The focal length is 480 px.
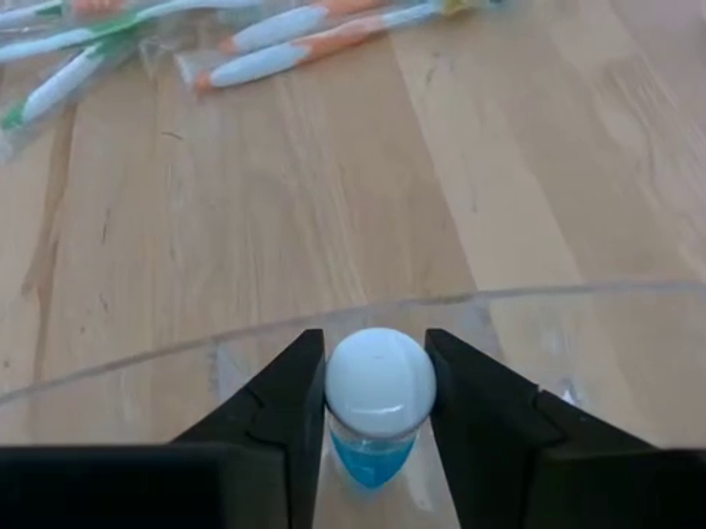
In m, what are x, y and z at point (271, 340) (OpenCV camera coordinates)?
(-0.034, 0.031, 0.195)

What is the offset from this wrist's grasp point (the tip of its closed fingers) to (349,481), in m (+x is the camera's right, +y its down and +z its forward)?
(-0.006, 0.058, 0.059)

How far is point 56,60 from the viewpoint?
27.7cm

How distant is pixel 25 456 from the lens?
0.109ft

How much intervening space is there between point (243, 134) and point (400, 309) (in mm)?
127

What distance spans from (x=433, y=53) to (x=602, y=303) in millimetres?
168

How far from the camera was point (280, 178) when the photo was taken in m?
0.235

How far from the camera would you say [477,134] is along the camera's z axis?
0.249 m

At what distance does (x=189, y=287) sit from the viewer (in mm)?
206

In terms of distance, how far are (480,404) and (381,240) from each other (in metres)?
0.148

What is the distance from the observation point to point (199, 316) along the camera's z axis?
19.9 centimetres

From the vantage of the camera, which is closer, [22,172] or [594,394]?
[594,394]

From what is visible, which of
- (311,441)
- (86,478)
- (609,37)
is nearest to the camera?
(86,478)

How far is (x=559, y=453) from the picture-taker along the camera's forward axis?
56 mm

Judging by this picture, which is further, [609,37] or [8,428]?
[609,37]

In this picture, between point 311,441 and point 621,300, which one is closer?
point 311,441

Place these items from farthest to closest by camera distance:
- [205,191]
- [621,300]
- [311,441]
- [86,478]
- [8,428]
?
[205,191], [621,300], [8,428], [311,441], [86,478]

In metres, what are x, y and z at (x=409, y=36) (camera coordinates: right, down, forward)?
(0.034, -0.137, 0.287)

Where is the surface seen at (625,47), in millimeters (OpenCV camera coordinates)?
(157, -126, 282)

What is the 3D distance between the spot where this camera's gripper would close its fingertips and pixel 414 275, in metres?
0.103

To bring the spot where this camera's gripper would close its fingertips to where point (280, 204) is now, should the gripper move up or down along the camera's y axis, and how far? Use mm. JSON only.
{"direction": "up", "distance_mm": 48}

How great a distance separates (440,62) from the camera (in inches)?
10.84

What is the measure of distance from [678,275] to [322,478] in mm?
172

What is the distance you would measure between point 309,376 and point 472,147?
196 millimetres

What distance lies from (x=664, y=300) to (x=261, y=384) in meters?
0.195

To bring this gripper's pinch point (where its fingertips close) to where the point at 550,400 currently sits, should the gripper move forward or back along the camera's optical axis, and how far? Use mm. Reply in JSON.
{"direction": "back", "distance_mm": 38}

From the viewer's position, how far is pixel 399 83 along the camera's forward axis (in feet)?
0.878
